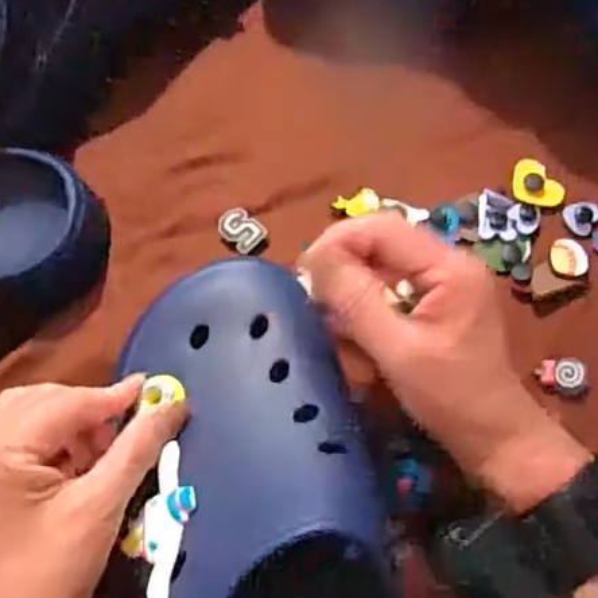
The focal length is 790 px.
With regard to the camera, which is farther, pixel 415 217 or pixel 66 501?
pixel 415 217

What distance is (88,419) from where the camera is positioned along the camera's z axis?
344 millimetres

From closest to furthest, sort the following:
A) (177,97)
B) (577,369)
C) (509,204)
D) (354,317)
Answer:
1. (354,317)
2. (577,369)
3. (509,204)
4. (177,97)

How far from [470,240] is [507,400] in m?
0.135

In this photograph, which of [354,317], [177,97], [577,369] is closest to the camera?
[354,317]

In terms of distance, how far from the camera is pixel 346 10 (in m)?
0.511

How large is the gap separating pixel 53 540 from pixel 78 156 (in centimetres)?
23.5

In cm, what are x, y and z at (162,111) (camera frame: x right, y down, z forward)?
(-8.5, -11.7, 49.5)

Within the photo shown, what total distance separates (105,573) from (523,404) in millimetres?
188

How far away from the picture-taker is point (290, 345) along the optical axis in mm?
369

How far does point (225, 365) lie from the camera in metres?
0.368

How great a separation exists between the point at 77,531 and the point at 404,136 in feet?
0.992

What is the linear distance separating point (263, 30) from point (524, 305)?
251mm

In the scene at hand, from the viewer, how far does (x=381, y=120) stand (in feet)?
1.639

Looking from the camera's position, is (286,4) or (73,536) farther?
(286,4)

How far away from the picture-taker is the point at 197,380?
14.38 inches

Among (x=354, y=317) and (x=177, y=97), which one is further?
(x=177, y=97)

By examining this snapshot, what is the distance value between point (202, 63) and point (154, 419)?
0.263 metres

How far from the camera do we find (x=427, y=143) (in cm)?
49.1

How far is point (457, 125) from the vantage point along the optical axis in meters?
0.494

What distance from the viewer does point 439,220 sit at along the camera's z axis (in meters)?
0.447

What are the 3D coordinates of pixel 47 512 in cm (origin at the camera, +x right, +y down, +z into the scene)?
(-10.1, 8.6, 32.4)

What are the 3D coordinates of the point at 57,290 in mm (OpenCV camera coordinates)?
(-132, -5, 437)
